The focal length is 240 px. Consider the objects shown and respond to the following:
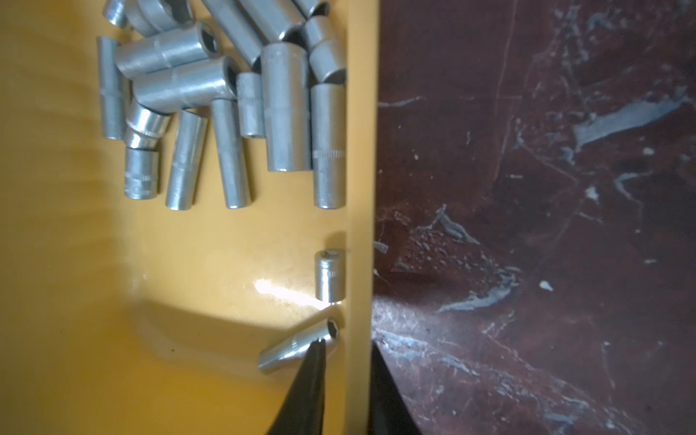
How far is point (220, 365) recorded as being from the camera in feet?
0.468

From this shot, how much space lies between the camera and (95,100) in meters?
0.127

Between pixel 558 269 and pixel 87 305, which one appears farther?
pixel 87 305

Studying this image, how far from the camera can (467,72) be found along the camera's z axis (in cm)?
10.2

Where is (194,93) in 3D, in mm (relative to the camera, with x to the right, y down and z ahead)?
(-66, -51, 110)

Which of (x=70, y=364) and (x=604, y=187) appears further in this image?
(x=70, y=364)

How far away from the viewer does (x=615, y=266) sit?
0.336 ft

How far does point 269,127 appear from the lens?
0.332 feet

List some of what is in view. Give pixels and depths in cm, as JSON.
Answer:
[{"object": "short socket", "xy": [330, 277], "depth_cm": 11.1}, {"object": "tilted socket", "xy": [281, 355], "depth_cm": 12.9}]

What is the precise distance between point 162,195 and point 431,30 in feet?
0.508

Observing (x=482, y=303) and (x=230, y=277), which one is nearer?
(x=482, y=303)

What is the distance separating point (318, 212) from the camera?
0.395ft

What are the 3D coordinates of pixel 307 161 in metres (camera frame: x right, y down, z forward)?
(-0.015, -0.021, 0.104)

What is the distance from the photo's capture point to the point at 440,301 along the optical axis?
0.120 m

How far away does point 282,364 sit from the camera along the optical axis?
130 millimetres

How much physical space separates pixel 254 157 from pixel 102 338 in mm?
126

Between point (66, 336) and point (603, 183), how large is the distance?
25.4 cm

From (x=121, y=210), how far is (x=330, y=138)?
13.1 centimetres
